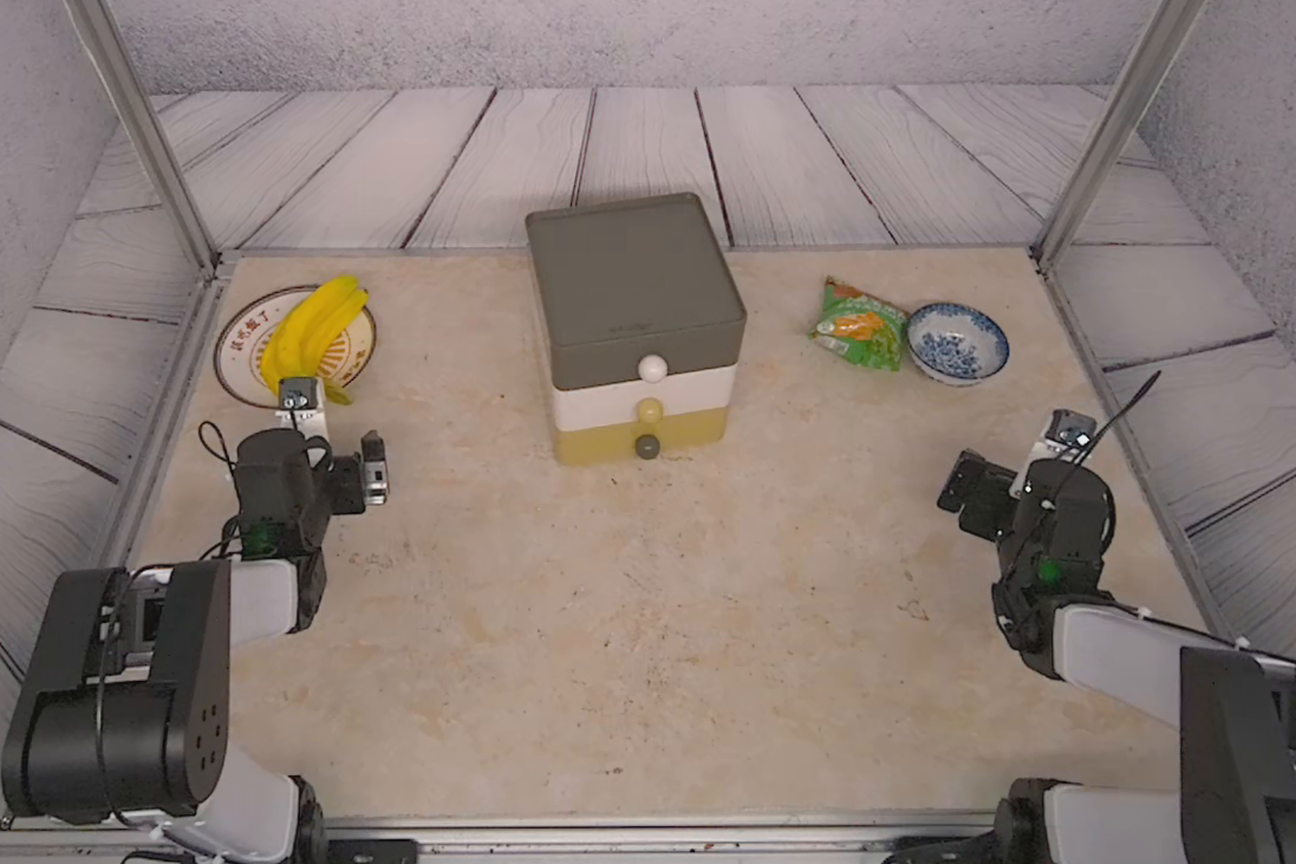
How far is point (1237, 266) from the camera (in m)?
0.928
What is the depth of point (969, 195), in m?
1.208
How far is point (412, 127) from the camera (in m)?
1.122
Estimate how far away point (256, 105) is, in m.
1.093
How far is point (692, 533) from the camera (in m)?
0.966
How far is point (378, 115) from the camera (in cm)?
111.4
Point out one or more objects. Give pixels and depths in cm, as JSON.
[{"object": "yellow bottom drawer", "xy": [650, 439], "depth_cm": 99.8}, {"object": "grey top drawer", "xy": [632, 290], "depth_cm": 91.1}, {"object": "white middle drawer", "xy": [686, 392], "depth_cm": 94.5}, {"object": "green snack packet", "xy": [860, 327], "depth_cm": 108.3}, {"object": "three-tier drawer cabinet", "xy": [639, 304], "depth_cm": 89.6}, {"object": "blue white ceramic bowl", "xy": [946, 340], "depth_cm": 111.7}]
